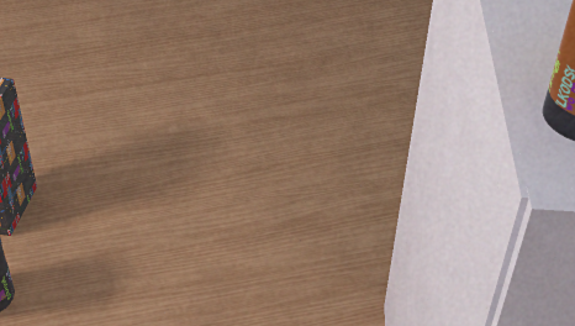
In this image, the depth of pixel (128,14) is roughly 1527 mm.
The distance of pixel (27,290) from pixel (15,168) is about 163 mm.
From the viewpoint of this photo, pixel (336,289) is 1065 mm away.
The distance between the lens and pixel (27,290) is 1045 mm.
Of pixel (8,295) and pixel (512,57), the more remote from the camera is pixel (8,295).
